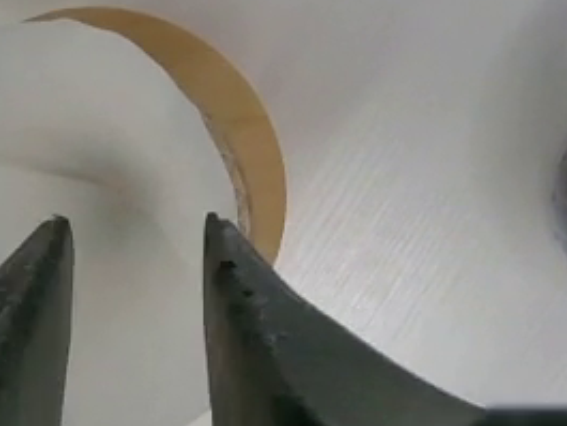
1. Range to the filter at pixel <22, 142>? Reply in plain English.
The filter at pixel <22, 142> sits about 20.8 centimeters away.
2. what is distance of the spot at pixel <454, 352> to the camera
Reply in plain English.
I'd say 42.8 centimeters.
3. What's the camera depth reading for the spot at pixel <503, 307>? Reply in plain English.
Around 42.5 centimeters.
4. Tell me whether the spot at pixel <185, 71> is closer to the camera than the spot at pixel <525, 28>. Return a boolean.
True
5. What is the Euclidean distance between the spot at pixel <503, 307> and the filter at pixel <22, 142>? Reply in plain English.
approx 28.3 centimeters
